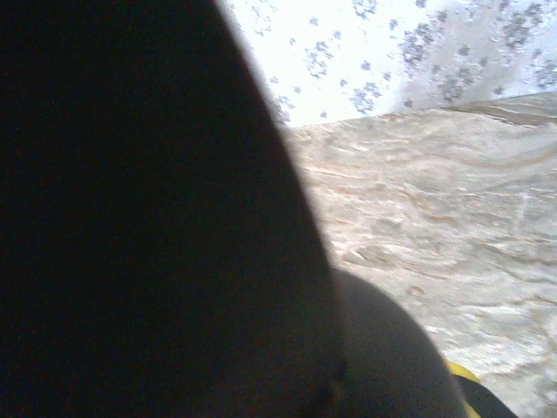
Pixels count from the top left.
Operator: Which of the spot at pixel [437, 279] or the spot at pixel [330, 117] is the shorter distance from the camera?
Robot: The spot at pixel [437, 279].
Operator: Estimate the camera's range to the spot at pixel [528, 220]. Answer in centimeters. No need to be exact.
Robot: About 34 cm.
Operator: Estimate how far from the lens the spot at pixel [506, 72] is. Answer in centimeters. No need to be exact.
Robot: About 43 cm.
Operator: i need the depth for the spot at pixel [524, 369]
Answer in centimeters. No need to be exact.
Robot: About 27 cm.
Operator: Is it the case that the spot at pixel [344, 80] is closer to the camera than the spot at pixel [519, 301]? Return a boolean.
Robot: False
